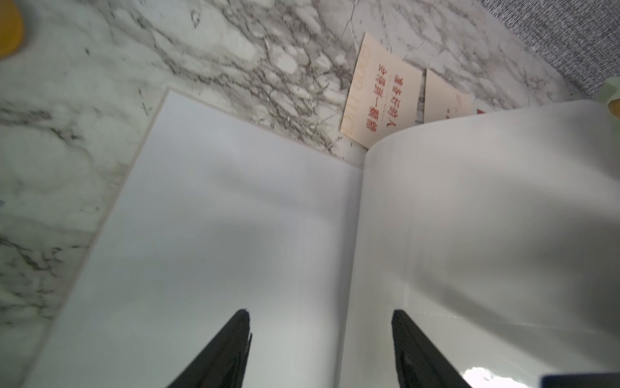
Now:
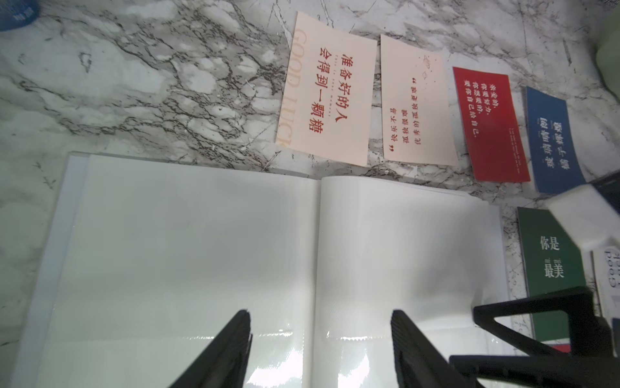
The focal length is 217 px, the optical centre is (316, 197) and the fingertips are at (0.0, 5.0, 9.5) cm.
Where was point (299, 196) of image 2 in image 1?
[350, 183]
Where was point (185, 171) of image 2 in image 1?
[259, 133]
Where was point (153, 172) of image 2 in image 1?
[233, 126]
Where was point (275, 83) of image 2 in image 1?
[343, 81]
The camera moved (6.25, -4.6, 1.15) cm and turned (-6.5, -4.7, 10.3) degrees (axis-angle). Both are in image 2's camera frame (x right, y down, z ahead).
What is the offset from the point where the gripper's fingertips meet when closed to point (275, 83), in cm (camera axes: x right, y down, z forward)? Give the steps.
Match in image 1: (343, 81)
Lens distortion: small
Without the rotation = (343, 81) rotated by (6.5, 4.7, -10.3) degrees = (338, 41)
Disparity in x = 338 − 275 = 63 px
Pixels from centre = 338 − 316 = 22 px
Depth = (focal length × move right − pixels from centre × move ahead) / disparity = (217 × 6.25 − 22 × 1.15) / 63 = (1356.25 − 25.3) / 63 = 1330.95 / 63 = 21.1 cm
Right of the camera ≈ -4.0 cm
Down from the camera ≈ -10.4 cm
From the fingertips = (right, down, depth) − fingertips = (-4.0, -10.4, 21.1) − (0.0, 5.0, 9.5) = (-4.0, -15.4, 11.6) cm
Between the fingers? no
